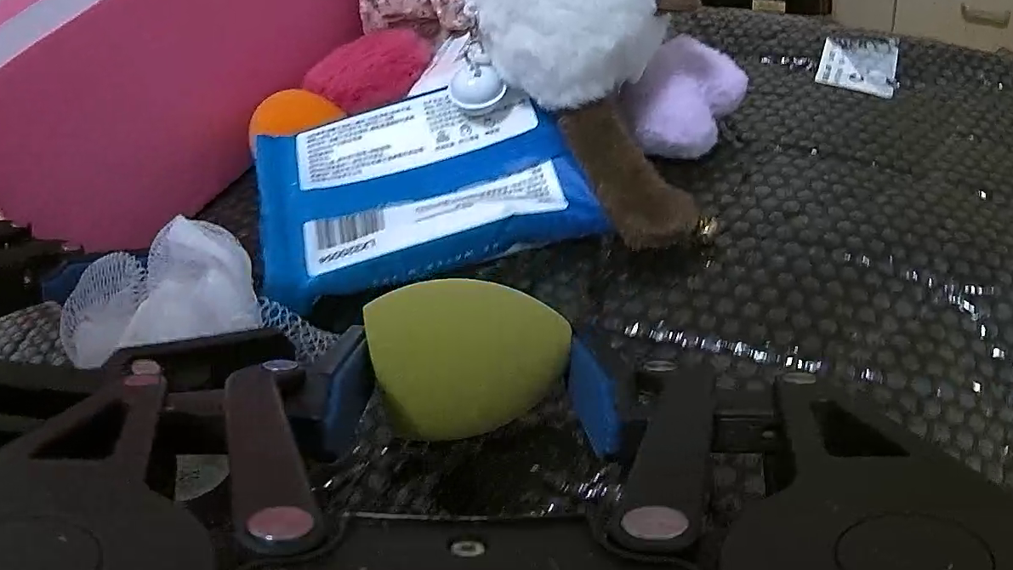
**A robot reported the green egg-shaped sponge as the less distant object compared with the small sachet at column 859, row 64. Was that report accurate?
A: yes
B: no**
A

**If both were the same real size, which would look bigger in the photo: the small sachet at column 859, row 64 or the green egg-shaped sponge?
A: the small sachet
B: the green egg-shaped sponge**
B

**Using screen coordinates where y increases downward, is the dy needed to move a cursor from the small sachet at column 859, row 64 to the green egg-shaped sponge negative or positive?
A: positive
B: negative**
A

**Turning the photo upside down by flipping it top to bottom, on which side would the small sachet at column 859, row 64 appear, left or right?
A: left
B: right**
B

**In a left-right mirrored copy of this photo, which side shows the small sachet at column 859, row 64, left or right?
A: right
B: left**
B

